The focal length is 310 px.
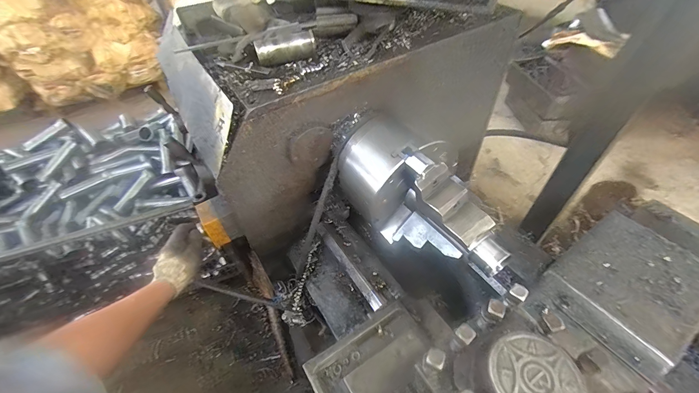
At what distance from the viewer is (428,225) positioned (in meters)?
0.50

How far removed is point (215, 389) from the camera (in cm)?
122.6

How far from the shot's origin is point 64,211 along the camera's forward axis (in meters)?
1.17

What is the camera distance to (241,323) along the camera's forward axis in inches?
54.48

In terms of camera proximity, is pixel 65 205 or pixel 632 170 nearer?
pixel 65 205

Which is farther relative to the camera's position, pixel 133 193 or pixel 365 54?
pixel 133 193

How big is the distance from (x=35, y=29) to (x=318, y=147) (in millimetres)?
2490

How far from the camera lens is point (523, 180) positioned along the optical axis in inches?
75.06

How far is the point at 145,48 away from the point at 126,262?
6.083 feet

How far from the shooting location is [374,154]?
512mm

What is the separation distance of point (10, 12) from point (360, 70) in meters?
2.52

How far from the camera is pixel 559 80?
2.01 meters

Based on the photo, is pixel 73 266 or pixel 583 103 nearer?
pixel 73 266

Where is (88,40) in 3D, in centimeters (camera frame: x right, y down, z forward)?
(-177.8, -105.8, 208.0)

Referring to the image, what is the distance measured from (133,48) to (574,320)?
2.88 meters

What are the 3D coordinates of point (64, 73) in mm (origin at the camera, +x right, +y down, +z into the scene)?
(-1957, -847, 2100)

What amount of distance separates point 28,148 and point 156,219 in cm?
62.6

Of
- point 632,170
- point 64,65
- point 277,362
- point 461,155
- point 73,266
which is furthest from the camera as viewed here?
point 64,65

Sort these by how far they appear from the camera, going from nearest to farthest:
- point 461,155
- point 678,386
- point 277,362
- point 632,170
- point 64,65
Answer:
1. point 678,386
2. point 461,155
3. point 277,362
4. point 632,170
5. point 64,65

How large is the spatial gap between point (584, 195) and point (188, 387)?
226.9cm

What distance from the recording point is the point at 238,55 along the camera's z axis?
1.849ft

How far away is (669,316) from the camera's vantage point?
459mm

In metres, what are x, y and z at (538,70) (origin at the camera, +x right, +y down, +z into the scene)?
(1.350, -0.898, 2.185)
